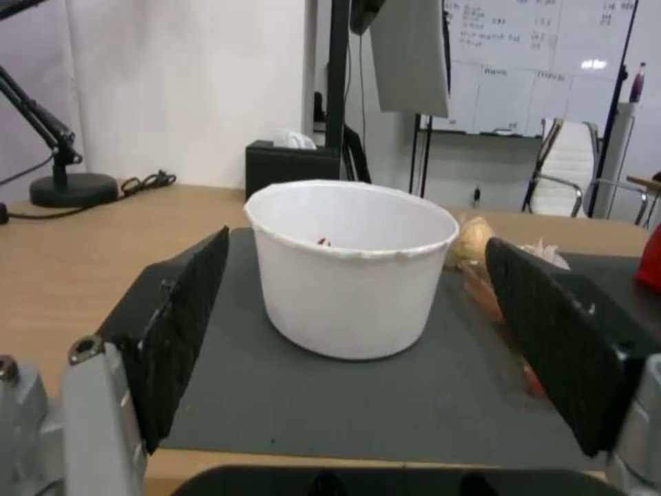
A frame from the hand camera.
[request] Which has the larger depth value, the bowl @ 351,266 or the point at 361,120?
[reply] the point at 361,120
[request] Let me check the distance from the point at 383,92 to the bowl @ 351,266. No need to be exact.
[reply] ~1.9 m
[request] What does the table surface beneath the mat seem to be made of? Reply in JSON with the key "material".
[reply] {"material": "wood"}
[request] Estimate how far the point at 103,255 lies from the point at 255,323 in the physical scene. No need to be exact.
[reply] ~0.3 m
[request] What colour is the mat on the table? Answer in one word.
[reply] Grey
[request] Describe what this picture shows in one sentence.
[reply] A white round container sits on a dark mat on a table between two black gripper fingers, with a lamp base, a whiteboard and a white chair in the background.
